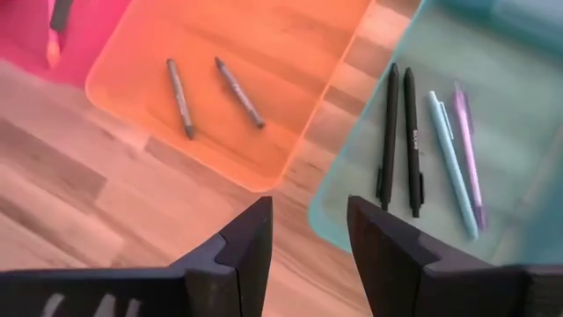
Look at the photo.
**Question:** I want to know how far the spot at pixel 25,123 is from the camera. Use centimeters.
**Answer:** around 31.3 centimeters

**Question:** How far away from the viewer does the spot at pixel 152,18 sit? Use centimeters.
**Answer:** around 31.3 centimeters

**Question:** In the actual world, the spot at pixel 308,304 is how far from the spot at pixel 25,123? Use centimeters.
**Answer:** around 36.2 centimeters

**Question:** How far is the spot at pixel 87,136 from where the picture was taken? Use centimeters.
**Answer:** around 30.7 centimeters

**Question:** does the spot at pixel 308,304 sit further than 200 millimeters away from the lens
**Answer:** yes

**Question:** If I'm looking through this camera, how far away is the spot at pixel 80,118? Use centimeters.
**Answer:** around 31.0 centimeters

